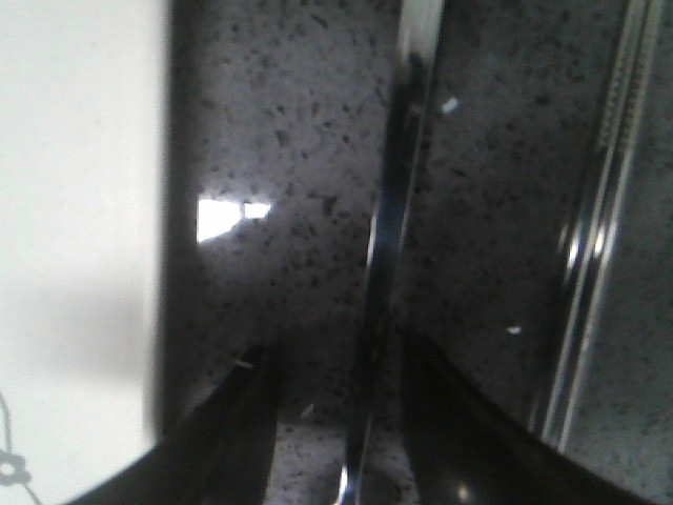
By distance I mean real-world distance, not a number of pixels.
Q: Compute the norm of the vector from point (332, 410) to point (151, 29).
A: about 0.10 meters
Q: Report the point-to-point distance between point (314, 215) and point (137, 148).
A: about 0.04 meters
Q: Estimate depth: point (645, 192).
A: about 0.12 meters
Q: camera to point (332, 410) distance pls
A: about 0.13 meters
